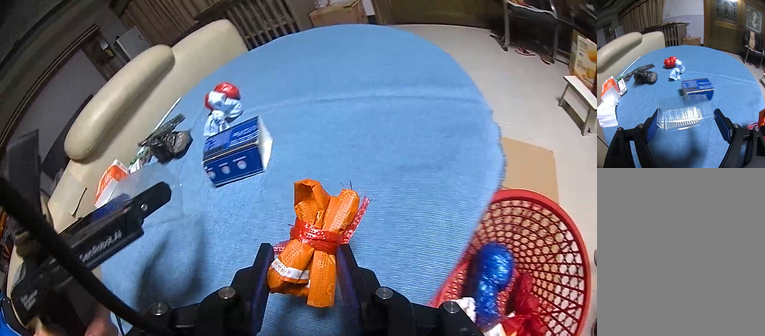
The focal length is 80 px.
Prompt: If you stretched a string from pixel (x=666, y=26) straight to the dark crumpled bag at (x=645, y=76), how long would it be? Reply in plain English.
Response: The dark crumpled bag at (x=645, y=76) lies at a distance from pixel (x=666, y=26) of about 75.9 inches.

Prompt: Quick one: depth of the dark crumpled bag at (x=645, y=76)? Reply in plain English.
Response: The estimated depth of the dark crumpled bag at (x=645, y=76) from the camera is 11.5 inches.

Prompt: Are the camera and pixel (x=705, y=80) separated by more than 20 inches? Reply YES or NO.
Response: NO

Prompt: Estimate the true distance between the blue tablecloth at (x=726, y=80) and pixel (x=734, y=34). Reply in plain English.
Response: Measured point to point, the blue tablecloth at (x=726, y=80) and pixel (x=734, y=34) are 94.2 inches apart.

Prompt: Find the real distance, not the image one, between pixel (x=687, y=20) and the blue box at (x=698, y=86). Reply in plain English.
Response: Going straight from pixel (x=687, y=20) to the blue box at (x=698, y=86) covers 98.7 inches.

